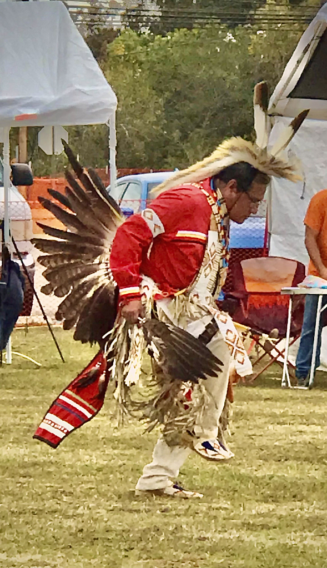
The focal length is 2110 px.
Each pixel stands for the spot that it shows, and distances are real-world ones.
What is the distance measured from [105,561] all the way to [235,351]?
1.53m

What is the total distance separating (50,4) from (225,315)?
22.9ft

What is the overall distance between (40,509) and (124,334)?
2.81 ft

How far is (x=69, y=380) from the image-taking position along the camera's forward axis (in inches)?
578

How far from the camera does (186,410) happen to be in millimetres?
8422

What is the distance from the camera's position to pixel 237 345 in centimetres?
857

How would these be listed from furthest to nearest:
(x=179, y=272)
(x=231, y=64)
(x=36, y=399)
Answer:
(x=231, y=64)
(x=36, y=399)
(x=179, y=272)

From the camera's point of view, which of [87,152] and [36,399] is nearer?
[36,399]

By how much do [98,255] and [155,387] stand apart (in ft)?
1.89

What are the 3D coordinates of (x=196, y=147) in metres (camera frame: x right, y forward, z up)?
(0.90, 57.78, 3.72)

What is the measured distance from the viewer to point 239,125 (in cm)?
5664

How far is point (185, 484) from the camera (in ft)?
30.6

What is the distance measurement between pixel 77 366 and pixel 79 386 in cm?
724

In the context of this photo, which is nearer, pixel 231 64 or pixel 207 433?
pixel 207 433

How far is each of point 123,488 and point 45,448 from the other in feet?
5.42

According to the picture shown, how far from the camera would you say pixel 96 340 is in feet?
27.9

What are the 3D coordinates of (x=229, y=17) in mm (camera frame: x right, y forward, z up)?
(1909, 61090, 7698)

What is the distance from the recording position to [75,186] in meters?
8.45

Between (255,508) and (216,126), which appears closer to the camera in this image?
(255,508)

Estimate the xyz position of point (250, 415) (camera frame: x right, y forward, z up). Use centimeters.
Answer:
(52, 1263, -78)

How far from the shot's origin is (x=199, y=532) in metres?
7.87

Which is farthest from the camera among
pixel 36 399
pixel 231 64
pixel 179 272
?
pixel 231 64

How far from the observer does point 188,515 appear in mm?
8317
